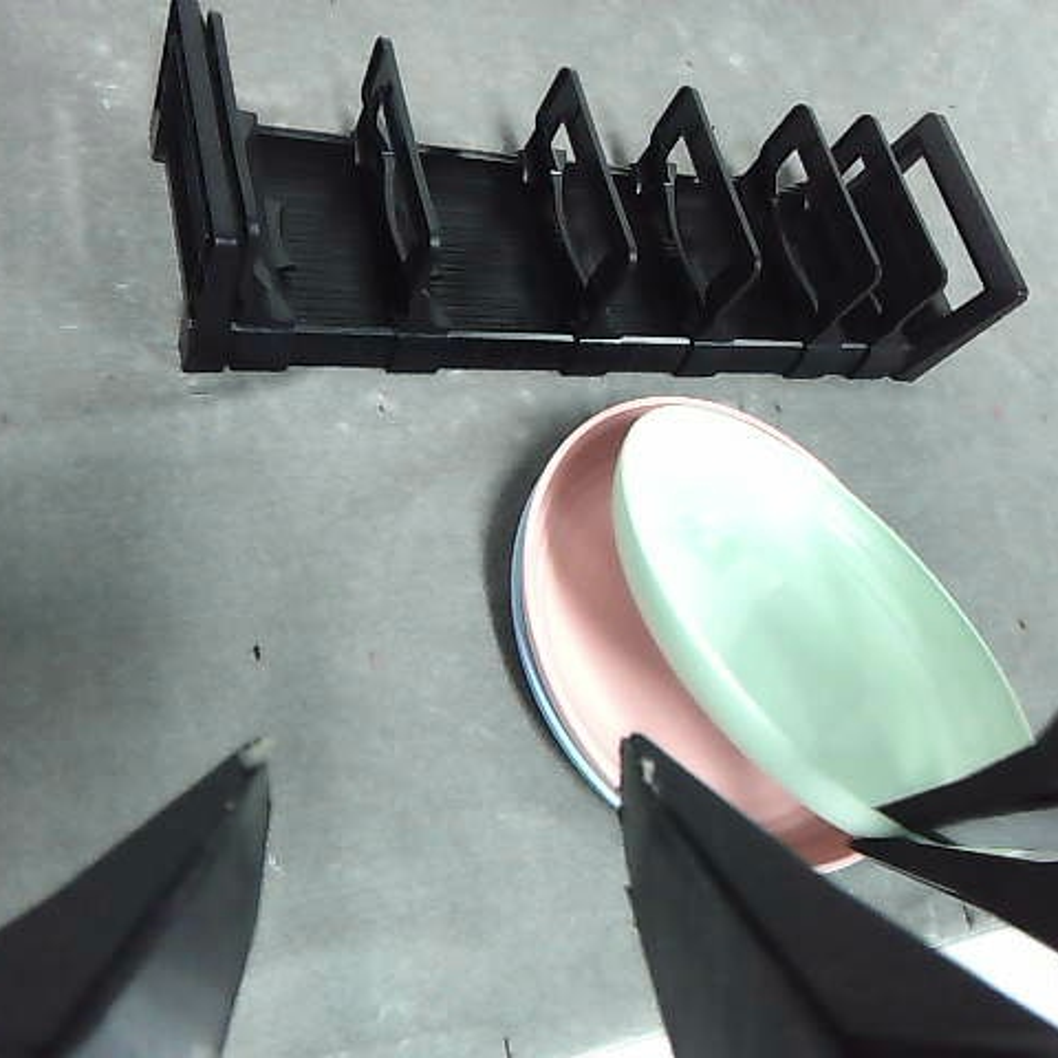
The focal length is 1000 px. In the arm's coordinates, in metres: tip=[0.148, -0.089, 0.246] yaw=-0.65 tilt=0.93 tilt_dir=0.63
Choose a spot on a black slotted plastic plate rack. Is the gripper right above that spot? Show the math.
Black slotted plastic plate rack: pixel (574, 230)
Where the gripper would land: (194, 973)
Error right in the picture: about 0.130 m
Error up in the picture: about 0.313 m
Picture right, in the arm's axes = (cos(yaw), sin(yaw)) = (cos(-0.65), sin(-0.65)) = (0.796, -0.605)
Picture up, in the arm's axes = (-sin(yaw), cos(yaw)) = (0.605, 0.796)
Move = error right * picture right + error up * picture up = 0.130 * (0.796, -0.605) + 0.313 * (0.605, 0.796) = (0.293, 0.170) m
Target = tip + move = (0.148, -0.089) + (0.293, 0.170) = (0.441, 0.081) m
Distance to move = sqrt(0.293^2 + 0.170^2) = 0.339 m
Lined up (within 0.02 m)? 0.339 >= 0.02, so no
